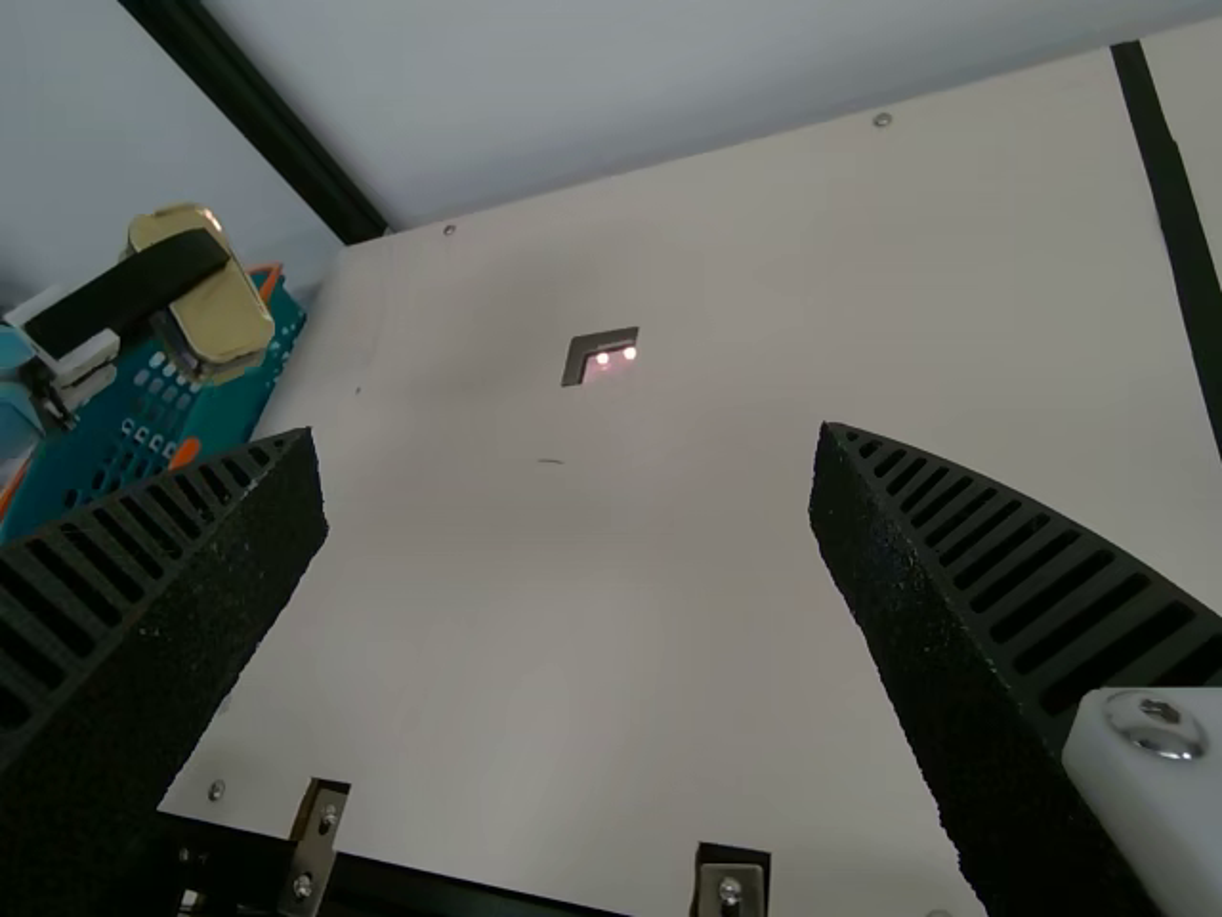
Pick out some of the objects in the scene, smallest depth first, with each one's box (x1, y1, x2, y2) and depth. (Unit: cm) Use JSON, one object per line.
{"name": "black strap", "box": [1111, 42, 1222, 451], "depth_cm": 43.1}
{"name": "metal bracket", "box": [277, 779, 349, 917], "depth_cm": 49.2}
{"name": "teal plastic basket", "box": [0, 277, 306, 541], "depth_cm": 88.3}

